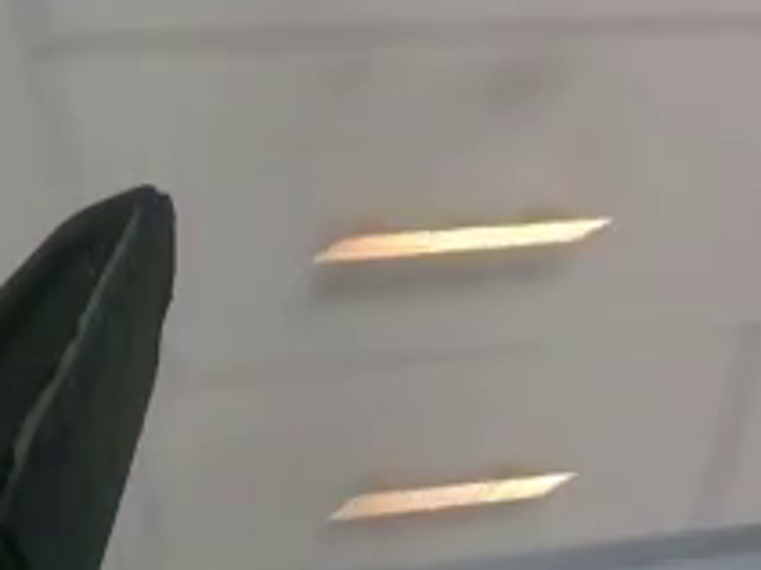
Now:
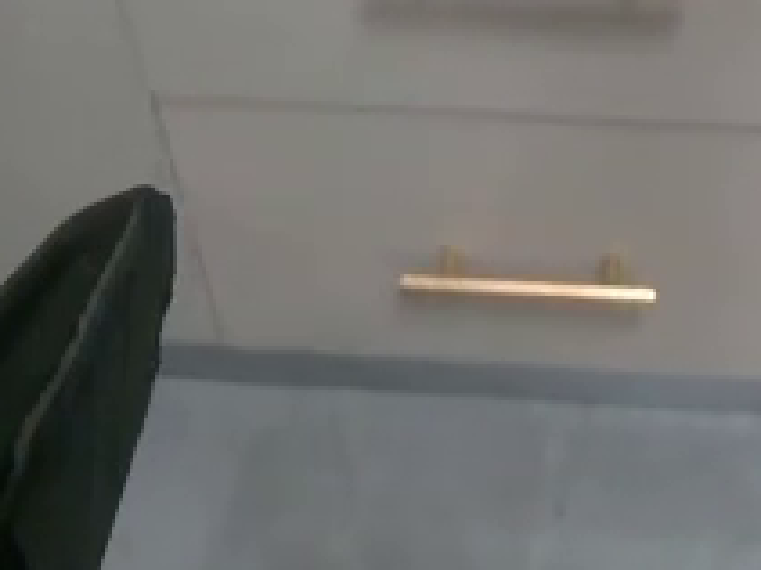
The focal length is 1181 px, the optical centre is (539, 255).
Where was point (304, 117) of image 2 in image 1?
[256, 377]
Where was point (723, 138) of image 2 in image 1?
[603, 348]
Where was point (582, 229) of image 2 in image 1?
[490, 436]
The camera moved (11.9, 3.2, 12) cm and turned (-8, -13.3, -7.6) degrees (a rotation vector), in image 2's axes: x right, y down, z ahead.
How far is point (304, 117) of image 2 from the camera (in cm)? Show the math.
Match in image 1: (256, 377)
Lens distortion: small
Without the rotation = (256, 377) rotated by (8, 13.3, 7.6) degrees = (533, 191)
Shift in x = 533 - 304 = 229 px
Pixels from centre = 533 - 539 = -6 px
Depth = (focal length * move right - pixels from centre * move ahead) / shift = (1181 * 11.9 - (-6) * 12) / 229 = (14053.9 - (-72)) / 229 = 14125.9 / 229 = 61.7 cm
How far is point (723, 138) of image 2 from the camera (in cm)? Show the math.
Match in image 1: (603, 348)
Lens distortion: small
Without the rotation = (603, 348) rotated by (8, 13.3, 7.6) degrees = (883, 210)
Shift in x = 883 - 723 = 160 px
Pixels from centre = 883 - 539 = 344 px
Depth = (focal length * move right - pixels from centre * move ahead) / shift = (1181 * 11.9 - 344 * 12) / 160 = (14053.9 - 4128) / 160 = 9925.9 / 160 = 62.0 cm
